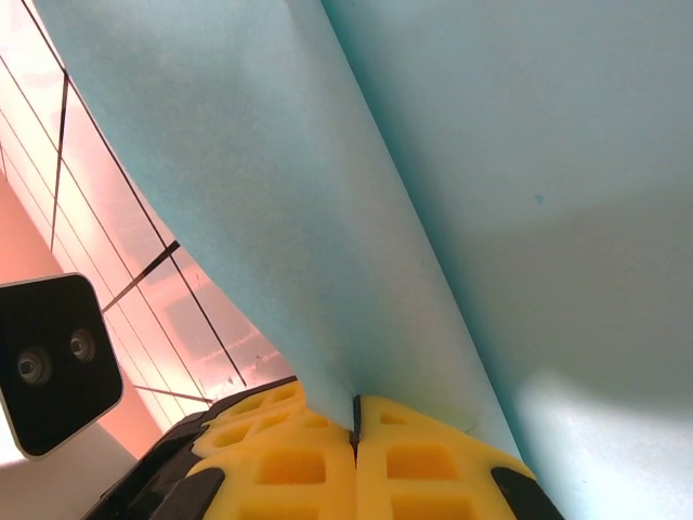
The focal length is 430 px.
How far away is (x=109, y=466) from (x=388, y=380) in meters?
0.087

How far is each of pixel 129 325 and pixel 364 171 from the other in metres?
0.378

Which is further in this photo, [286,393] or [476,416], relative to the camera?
[286,393]

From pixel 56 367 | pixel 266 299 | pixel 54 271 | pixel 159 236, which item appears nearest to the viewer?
pixel 266 299

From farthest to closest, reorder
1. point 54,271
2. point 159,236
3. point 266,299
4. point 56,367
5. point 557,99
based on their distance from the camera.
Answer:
1. point 54,271
2. point 159,236
3. point 56,367
4. point 266,299
5. point 557,99

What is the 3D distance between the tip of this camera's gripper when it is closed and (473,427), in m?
0.027

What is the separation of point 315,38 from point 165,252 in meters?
0.181

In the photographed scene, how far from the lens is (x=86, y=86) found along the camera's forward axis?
0.254ft

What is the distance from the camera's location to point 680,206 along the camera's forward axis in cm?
6.1

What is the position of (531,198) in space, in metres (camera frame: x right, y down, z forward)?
(0.033, -0.012, 0.076)

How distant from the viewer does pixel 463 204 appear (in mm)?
86

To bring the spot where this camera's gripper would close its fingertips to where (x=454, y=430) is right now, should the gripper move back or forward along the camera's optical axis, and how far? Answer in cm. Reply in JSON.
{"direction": "back", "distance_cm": 1.9}

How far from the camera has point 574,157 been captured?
0.223ft

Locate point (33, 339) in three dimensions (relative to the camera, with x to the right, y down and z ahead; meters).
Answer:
(-0.080, 0.019, 0.109)

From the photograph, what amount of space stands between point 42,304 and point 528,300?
12.3cm

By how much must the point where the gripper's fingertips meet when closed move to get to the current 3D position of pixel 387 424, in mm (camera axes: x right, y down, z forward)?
(5, -5, -15)

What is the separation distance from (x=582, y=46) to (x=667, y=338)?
4.9 centimetres

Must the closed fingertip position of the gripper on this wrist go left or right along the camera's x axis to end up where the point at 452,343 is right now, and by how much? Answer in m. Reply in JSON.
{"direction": "right", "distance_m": 0.021}

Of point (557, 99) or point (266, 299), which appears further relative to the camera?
point (266, 299)

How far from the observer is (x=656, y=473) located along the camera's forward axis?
0.273 feet

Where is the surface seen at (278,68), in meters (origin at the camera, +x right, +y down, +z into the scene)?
(-0.012, -0.035, 0.076)

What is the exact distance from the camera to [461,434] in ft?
0.238

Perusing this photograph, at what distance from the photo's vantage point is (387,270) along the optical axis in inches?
3.33

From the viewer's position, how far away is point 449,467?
6.7cm

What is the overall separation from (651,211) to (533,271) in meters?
0.023

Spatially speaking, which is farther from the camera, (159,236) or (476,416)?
(159,236)

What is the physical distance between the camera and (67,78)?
213 mm
